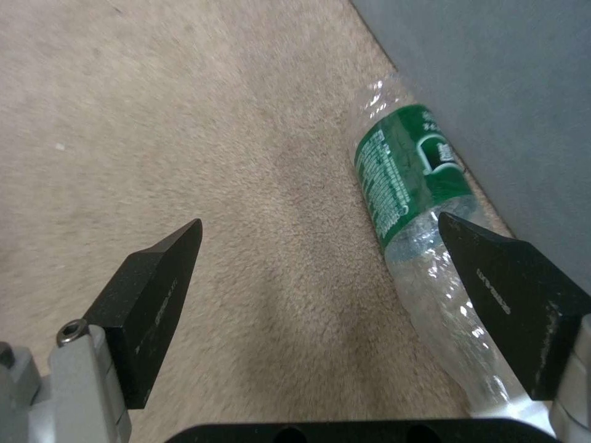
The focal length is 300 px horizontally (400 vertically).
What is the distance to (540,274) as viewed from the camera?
0.288ft

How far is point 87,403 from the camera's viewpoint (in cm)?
6.1

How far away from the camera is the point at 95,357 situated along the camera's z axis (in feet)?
0.226

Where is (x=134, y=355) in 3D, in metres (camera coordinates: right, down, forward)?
(-0.044, 0.027, 0.082)

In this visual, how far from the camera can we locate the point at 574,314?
0.251ft

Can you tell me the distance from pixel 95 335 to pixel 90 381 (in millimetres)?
13

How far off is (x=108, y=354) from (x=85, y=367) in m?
0.010

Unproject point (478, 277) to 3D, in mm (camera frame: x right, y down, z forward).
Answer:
(67, 15, 108)

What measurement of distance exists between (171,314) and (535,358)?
11.4 centimetres

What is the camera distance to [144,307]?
8.8 cm

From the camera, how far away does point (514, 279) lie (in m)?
0.091

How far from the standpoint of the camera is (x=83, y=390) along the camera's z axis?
0.062m

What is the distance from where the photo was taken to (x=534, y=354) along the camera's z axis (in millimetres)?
85

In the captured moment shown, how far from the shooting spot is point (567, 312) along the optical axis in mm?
77

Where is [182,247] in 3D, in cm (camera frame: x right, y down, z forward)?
(-4.3, 0.7, 11.5)
